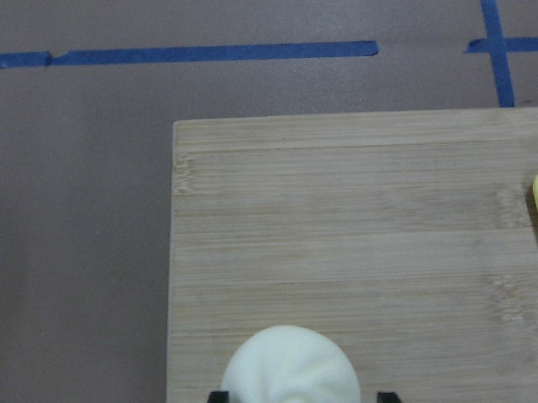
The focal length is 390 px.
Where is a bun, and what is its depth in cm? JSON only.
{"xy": [291, 364], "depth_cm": 15.6}
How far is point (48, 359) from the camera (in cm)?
19.3
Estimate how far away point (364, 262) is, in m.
0.185
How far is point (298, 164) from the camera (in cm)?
19.7
